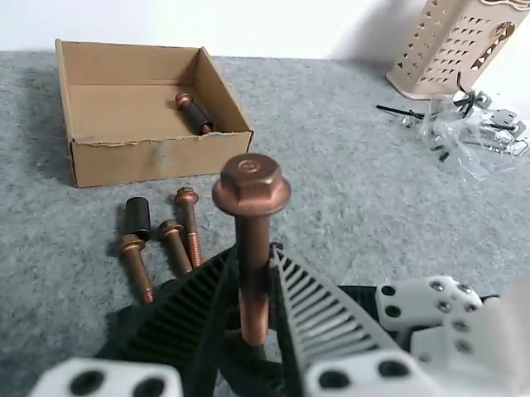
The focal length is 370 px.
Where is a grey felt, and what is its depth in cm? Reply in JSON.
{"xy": [378, 212], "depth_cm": 38.6}
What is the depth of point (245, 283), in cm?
12.0
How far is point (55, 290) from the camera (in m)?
0.249
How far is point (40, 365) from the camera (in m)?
0.217
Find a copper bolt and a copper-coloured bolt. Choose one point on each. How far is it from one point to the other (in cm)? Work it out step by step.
Copper bolt: pixel (131, 244), depth ≈ 27.2 cm
Copper-coloured bolt: pixel (170, 229), depth ≈ 28.9 cm
Offset in the image plane ≈ 2.6 cm
Depth offset = 28.9 - 27.2 = 1.7 cm
Straight-line distance = √(offset in the image plane² + depth offset²) = √(2.6² + 1.7²) = 3.1 cm
